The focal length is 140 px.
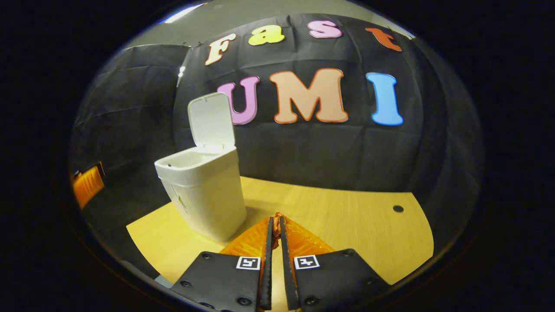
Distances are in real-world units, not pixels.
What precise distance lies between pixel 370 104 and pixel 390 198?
47.2 cm

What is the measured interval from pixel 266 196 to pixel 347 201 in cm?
33.0

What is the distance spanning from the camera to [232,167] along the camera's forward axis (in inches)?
13.67

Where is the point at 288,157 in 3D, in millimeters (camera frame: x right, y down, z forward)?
(70, -68, 696)

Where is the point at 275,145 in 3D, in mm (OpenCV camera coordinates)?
(9, -139, 699)

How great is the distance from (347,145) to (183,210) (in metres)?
0.671

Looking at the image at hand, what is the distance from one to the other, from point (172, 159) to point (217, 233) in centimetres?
27.8

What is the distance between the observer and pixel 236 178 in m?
0.371

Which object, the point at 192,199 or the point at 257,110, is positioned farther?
the point at 257,110

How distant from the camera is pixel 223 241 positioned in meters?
0.350

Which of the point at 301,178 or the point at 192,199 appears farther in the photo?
the point at 301,178

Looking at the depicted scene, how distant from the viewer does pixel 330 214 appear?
43.9cm

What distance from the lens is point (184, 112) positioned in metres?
0.837

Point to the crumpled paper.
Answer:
[276,215]

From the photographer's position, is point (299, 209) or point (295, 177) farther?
point (295, 177)

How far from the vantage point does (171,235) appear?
0.348m

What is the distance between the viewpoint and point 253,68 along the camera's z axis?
589 millimetres

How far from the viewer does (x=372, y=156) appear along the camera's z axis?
0.527 m

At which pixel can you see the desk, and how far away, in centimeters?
(347, 225), 37.4 centimeters
